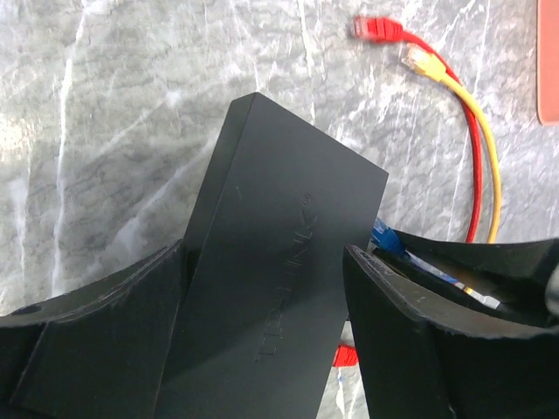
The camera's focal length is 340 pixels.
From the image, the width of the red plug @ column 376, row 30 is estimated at 15mm.
